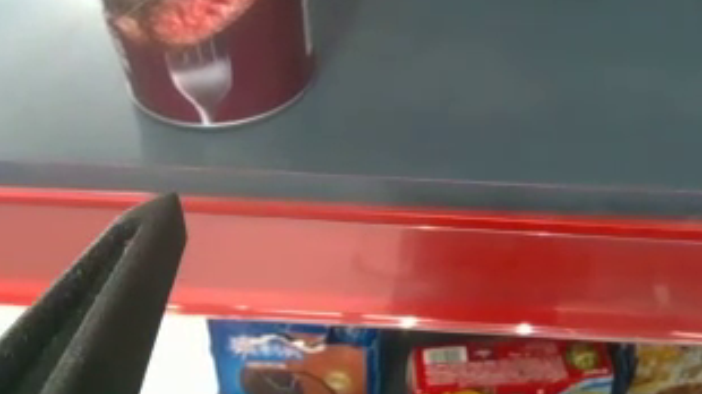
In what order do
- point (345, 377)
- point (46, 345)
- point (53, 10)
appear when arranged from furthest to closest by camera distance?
point (345, 377) → point (53, 10) → point (46, 345)

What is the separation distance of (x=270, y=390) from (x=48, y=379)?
17.77 inches

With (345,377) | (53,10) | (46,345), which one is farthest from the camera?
(345,377)

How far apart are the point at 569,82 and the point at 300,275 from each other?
0.110m

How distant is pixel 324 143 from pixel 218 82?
0.118 ft

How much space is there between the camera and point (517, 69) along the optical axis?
9.94 inches

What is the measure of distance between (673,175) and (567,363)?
0.923 ft

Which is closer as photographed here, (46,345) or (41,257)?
(46,345)

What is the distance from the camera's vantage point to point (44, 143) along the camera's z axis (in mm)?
235

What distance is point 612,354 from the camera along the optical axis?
0.486 meters

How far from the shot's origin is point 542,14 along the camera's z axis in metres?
0.276

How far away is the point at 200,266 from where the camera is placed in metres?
0.226

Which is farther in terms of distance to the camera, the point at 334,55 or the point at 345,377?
the point at 345,377

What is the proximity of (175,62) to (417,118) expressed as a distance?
0.074 metres

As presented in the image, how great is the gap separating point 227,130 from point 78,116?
49 mm

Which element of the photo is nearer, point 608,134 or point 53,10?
point 608,134

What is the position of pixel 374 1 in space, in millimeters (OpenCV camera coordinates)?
(10, -73, 287)

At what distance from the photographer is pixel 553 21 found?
273 millimetres

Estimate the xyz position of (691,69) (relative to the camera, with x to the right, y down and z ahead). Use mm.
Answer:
(117, -44, 250)

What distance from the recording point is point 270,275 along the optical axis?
8.81 inches

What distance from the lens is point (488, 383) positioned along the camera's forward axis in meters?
0.467

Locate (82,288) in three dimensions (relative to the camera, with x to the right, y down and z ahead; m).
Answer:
(-0.036, 0.013, 0.103)

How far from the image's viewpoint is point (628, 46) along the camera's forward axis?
0.260 m
